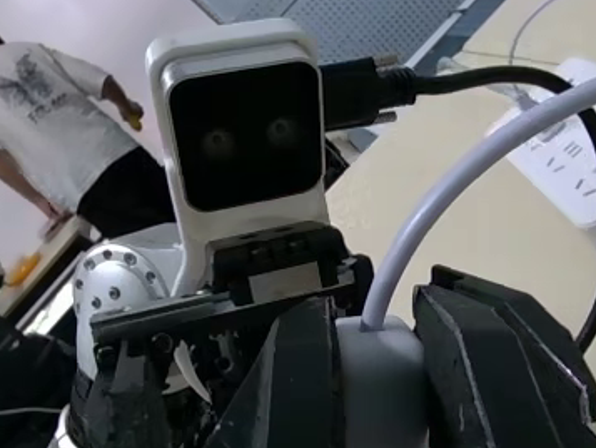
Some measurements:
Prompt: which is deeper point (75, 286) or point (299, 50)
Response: point (75, 286)

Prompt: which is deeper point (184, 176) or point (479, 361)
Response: point (184, 176)

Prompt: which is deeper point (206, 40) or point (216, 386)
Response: point (216, 386)

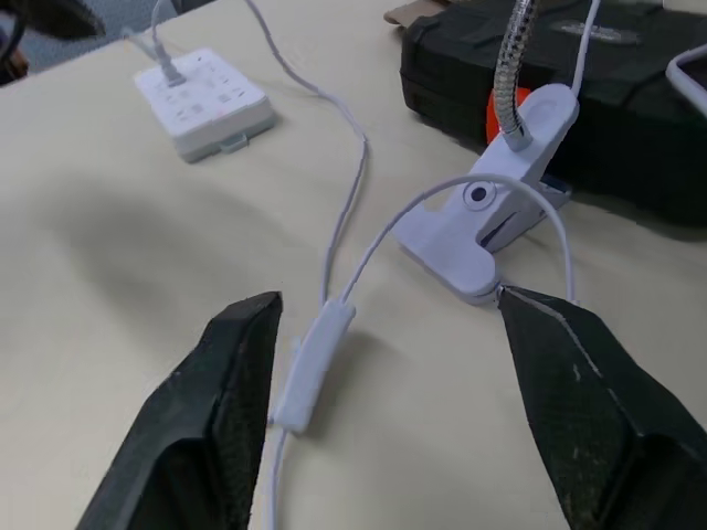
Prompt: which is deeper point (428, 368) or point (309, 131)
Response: point (309, 131)

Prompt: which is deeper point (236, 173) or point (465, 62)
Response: point (236, 173)

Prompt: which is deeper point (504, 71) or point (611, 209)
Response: point (611, 209)

